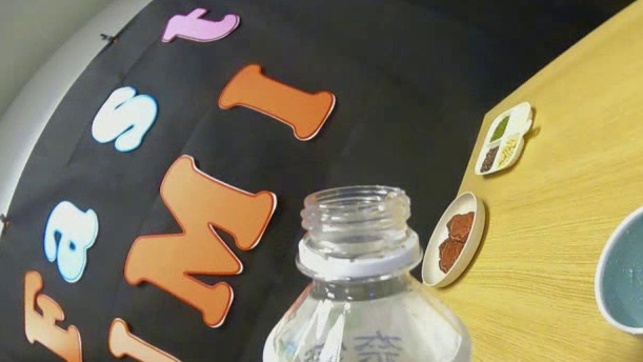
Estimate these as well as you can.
How far away from the viewer does pixel (195, 76) sit?
Answer:
The camera is 966 mm from pixel (195, 76).
Please report the distance between the lens and the bottle at (367, 359).
Answer:
Its depth is about 72 mm.
What's the depth of pixel (310, 59) in this frame?
Answer:
Somewhere near 971 mm.
pixel (338, 330) vs pixel (381, 87), which is further away
Answer:
I think pixel (381, 87).
I need the actual distance from the bottle at (367, 359) to pixel (381, 87), not the on-screen one.
Answer:
Best guess: 938 mm.
Say the depth of pixel (223, 186).
Answer:
I'd estimate 823 mm.
